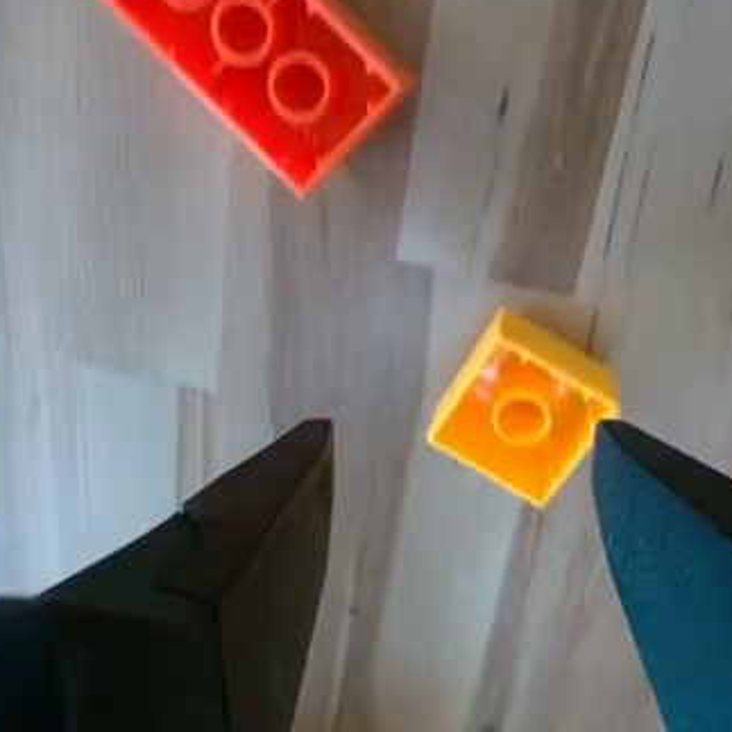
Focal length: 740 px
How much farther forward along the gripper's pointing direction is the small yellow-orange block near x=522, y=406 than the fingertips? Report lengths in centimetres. Looks like 5.7 cm.
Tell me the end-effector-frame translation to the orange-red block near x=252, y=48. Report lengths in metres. Go 0.042 m to the left, 0.058 m up and 0.064 m forward.
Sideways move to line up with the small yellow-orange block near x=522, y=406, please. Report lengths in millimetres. Should be 16 mm to the right.
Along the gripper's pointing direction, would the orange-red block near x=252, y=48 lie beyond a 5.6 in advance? no
